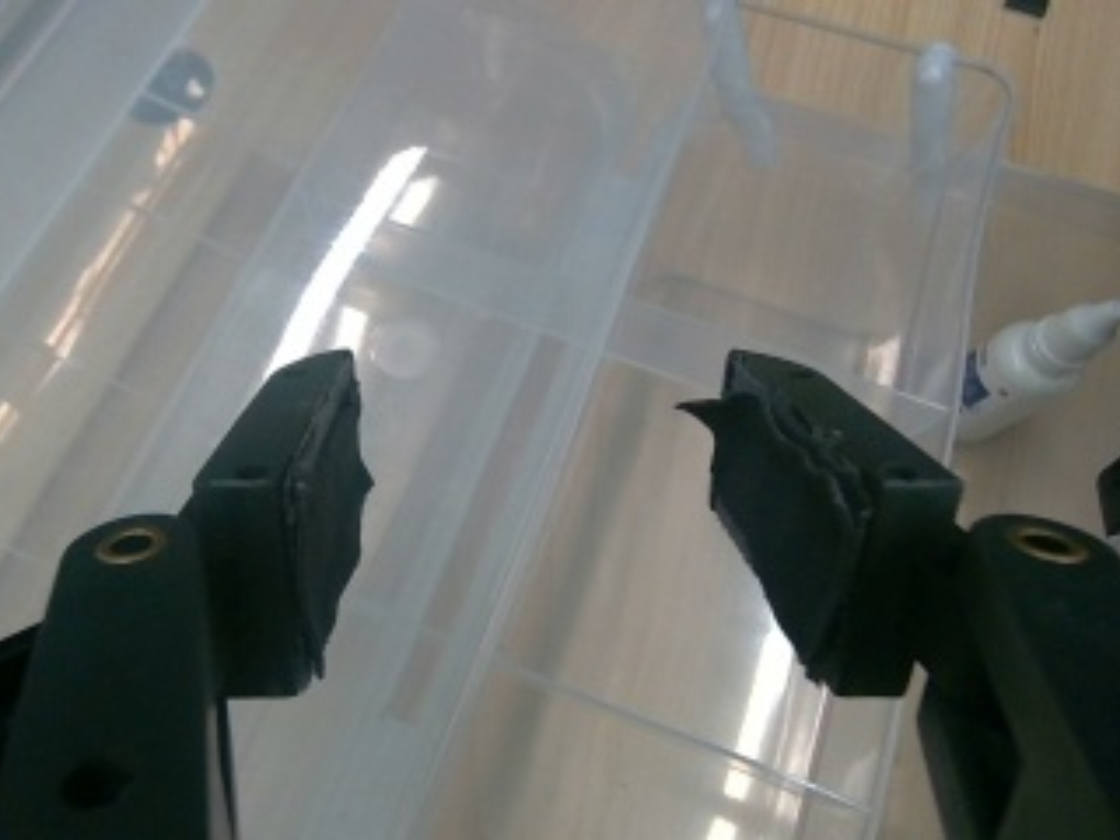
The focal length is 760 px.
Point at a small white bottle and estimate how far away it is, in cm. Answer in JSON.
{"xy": [1027, 365], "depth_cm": 26.4}
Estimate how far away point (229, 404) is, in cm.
32.2
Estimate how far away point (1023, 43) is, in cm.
39.0
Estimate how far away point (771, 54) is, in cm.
39.0
